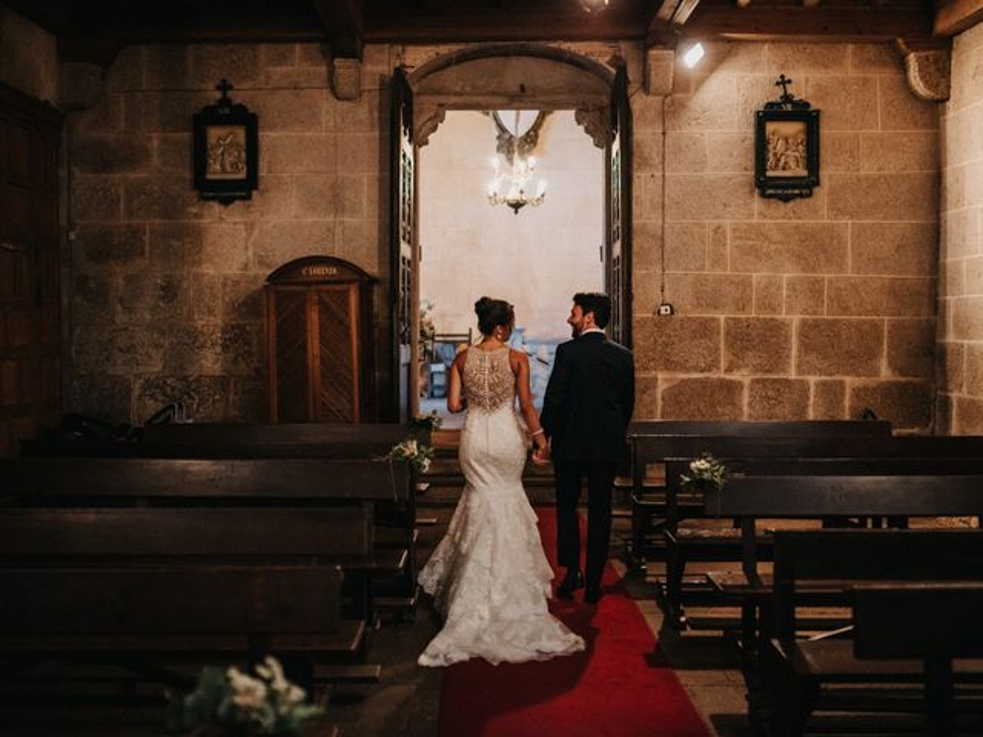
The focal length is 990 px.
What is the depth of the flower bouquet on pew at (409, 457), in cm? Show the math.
Endpoints: (392, 446), (431, 465)
Real size ≈ 22.2 cm
Size in the image = √((431 − 392)² + (465 − 446)²) = 43 px
Depth = focal length × real size / size in the image = 990 × 22.2 / 43 = 511.1 cm
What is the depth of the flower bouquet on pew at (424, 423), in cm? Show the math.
Endpoints: (409, 425), (442, 419)
Real size ≈ 19.7 cm
Size in the image = √((442 − 409)² + (425 − 419)²) = 34 px
Depth = focal length × real size / size in the image = 990 × 19.7 / 34 = 573.6 cm
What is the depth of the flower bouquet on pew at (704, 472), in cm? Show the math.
Endpoints: (680, 475), (727, 475)
Real size ≈ 21.1 cm
Size in the image = 727 − 680 = 47 px
Depth = focal length × real size / size in the image = 990 × 21.1 / 47 = 444.4 cm
